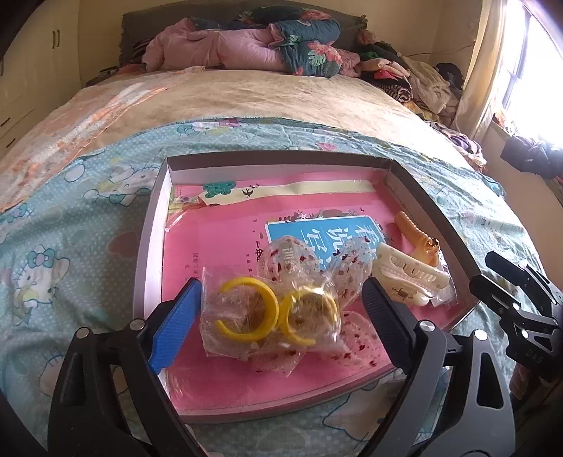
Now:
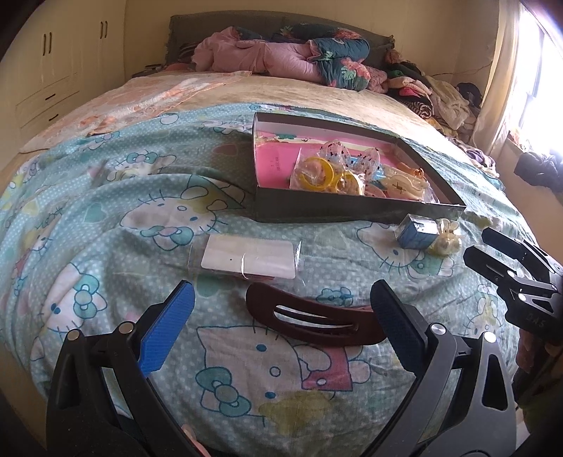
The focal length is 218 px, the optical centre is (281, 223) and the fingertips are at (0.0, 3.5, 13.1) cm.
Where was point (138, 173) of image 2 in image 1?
[37, 296]
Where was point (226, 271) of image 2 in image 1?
out of view
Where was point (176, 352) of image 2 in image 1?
out of view
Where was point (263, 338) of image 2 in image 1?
out of view
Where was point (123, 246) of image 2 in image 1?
out of view
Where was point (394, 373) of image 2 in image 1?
out of view
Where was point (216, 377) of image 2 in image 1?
out of view
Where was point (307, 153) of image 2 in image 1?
[249, 225]
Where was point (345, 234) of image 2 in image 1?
[303, 428]
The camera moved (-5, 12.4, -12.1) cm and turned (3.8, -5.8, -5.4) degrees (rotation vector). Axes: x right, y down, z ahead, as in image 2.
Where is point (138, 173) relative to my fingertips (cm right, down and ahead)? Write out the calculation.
Same point in image 1: (37, 296)
Lens distortion: too large to triangulate
Depth by eye ~ 23.9 cm
Right of the camera ~ -19.1 cm
Down from the camera ~ -6.7 cm
Offset = (right, down, depth) - fingertips = (-19.1, -6.7, 23.9) - (0.0, 3.5, 13.1) = (-19.1, -10.2, 10.8) cm
Would closing now pinch that exact spot? no
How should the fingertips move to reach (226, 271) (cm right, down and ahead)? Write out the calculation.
Same point in image 1: out of view, so can't triangulate
Depth by eye ~ 14.7 cm
Right of the camera ~ -3.9 cm
Down from the camera ~ 3.4 cm
Offset = (right, down, depth) - fingertips = (-3.9, 3.4, 14.7) - (0.0, 3.5, 13.1) = (-3.9, -0.1, 1.6) cm
Would closing now pinch that exact spot? no
